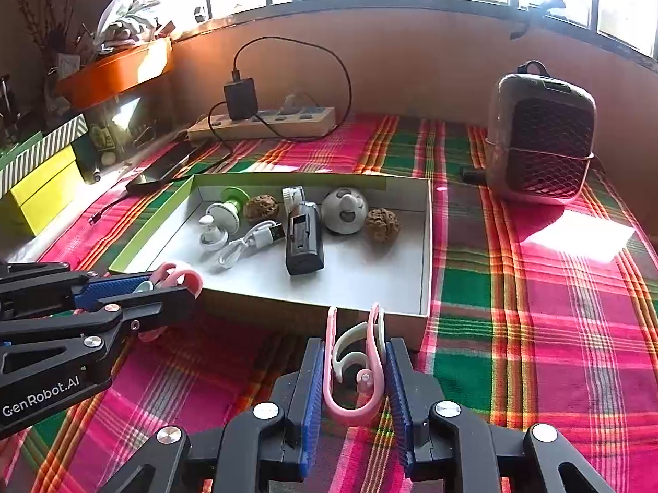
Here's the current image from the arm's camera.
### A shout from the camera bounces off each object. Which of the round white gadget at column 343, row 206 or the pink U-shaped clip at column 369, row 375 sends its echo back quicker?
the pink U-shaped clip

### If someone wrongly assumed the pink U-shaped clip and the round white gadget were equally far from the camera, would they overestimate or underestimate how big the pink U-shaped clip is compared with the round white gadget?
overestimate

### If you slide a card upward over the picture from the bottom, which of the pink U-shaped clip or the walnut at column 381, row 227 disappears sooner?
the pink U-shaped clip

